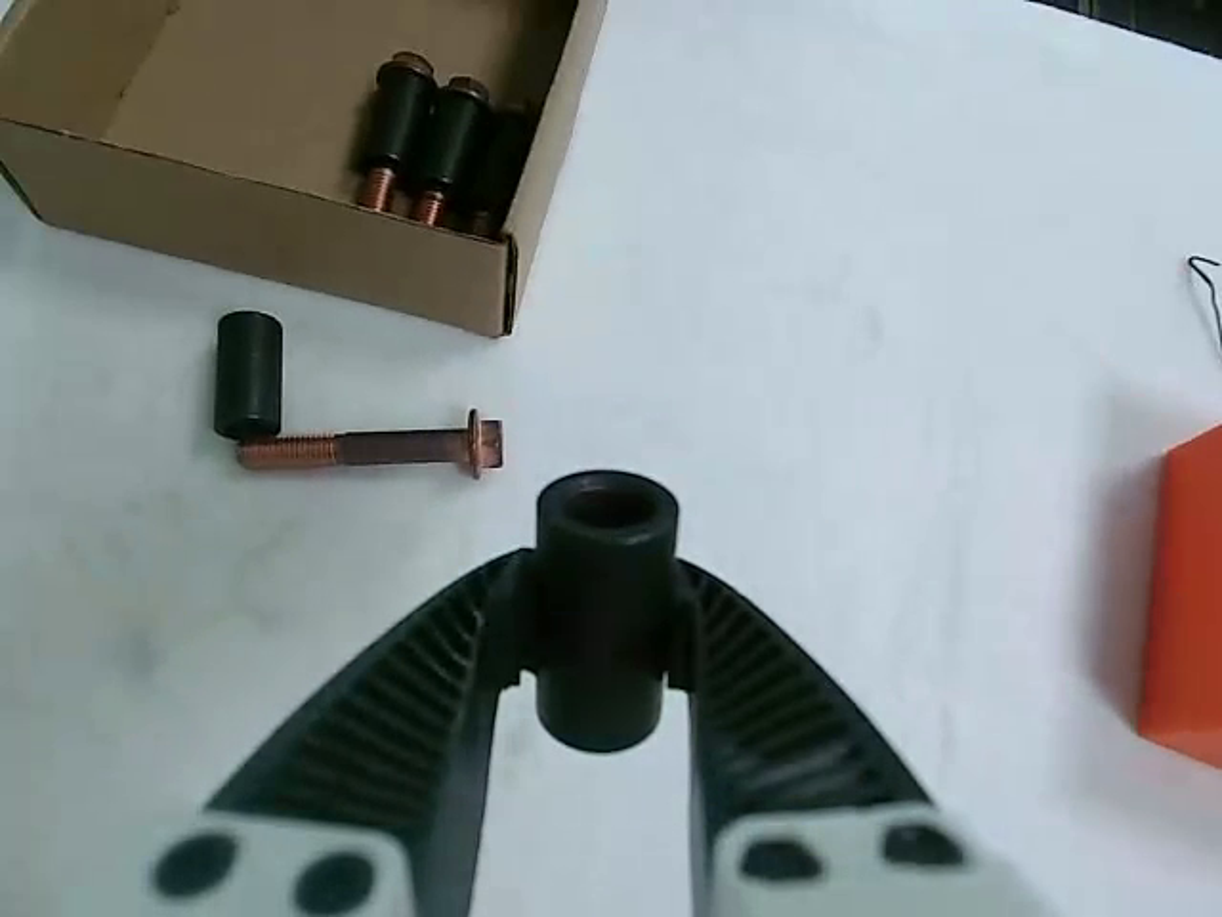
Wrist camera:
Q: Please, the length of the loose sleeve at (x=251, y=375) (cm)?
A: 3.7
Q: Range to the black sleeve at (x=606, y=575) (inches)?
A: 4.8
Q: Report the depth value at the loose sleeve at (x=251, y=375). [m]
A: 0.240
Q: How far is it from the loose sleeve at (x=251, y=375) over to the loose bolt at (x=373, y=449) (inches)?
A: 1.5
